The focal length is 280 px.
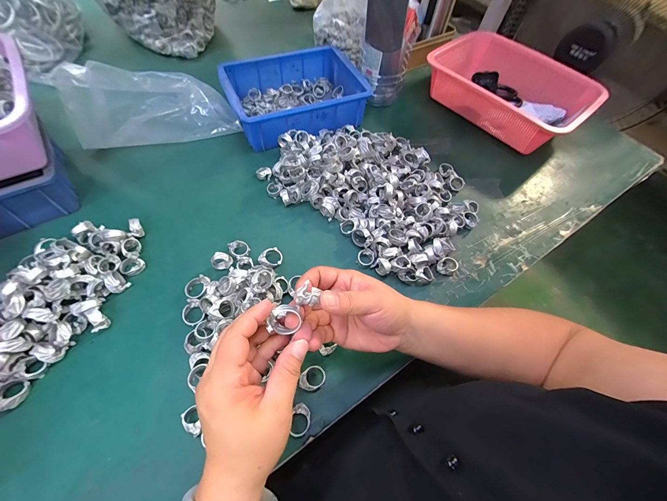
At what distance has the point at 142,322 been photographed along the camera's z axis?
0.349 meters

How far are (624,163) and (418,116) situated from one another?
1.352ft

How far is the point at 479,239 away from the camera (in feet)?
1.467

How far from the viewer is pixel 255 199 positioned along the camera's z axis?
457 millimetres

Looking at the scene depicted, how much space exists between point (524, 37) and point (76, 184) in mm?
1212

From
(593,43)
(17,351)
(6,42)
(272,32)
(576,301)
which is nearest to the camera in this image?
(17,351)

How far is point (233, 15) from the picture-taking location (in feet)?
2.553

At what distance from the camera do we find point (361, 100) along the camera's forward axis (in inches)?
20.26

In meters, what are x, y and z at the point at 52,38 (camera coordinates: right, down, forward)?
(-0.581, -0.437, 0.590)

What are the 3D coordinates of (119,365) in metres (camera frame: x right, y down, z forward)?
(-0.245, 0.132, 0.326)

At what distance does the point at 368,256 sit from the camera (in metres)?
0.416

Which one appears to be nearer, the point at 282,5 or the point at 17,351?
the point at 17,351

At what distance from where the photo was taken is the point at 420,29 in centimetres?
64.2

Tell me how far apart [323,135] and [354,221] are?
0.196 m

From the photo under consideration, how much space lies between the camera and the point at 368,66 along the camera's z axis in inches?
21.67

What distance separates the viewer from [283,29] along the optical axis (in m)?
0.774

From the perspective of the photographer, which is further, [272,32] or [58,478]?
[272,32]

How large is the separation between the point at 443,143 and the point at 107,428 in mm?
653

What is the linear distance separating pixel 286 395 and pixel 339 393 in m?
0.134

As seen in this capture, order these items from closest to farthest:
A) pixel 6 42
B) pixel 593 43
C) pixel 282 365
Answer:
pixel 282 365 < pixel 6 42 < pixel 593 43

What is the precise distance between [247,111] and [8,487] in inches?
22.35

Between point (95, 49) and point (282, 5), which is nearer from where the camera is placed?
point (95, 49)

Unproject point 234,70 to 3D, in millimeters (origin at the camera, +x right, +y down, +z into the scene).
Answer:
(-186, -338, 536)
